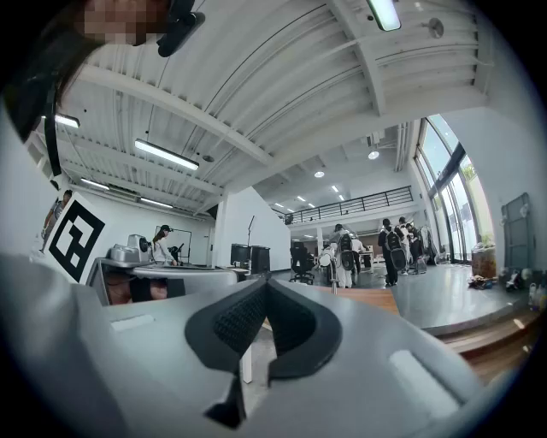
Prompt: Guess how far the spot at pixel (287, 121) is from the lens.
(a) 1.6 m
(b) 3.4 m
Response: (a) 1.6 m

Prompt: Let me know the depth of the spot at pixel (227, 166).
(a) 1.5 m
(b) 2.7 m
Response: (b) 2.7 m

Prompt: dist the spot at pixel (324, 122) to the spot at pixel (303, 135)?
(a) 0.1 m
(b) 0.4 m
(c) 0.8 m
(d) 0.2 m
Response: (b) 0.4 m

